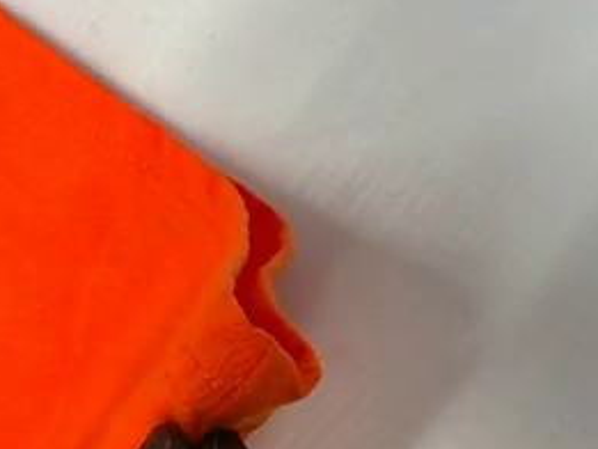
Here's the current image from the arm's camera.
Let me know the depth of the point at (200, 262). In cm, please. The camera is 25.0 cm from the point at (200, 262).
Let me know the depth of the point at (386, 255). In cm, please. The camera is 24.1 cm from the point at (386, 255).
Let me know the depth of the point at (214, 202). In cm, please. The camera is 24.9 cm from the point at (214, 202).
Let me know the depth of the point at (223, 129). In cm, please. The camera is 25.3 cm from the point at (223, 129).
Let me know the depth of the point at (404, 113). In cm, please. The camera is 24.1 cm from the point at (404, 113).
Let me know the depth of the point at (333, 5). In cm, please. The camera is 24.6 cm from the point at (333, 5).
